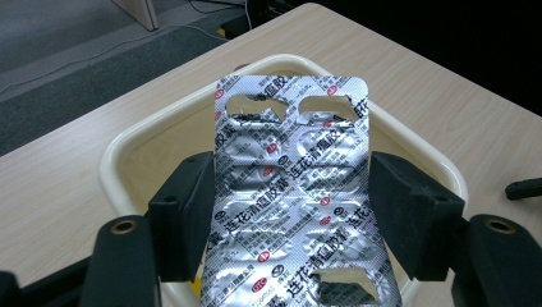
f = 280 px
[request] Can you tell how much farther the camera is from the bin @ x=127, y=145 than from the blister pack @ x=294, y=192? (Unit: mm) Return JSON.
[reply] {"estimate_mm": 65}
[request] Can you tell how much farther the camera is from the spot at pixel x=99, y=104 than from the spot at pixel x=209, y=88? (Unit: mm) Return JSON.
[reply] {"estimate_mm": 1068}
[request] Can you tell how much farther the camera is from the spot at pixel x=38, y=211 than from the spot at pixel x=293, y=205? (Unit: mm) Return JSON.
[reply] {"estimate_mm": 196}
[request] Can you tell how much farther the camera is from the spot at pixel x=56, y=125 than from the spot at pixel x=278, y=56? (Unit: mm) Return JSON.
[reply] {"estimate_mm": 964}
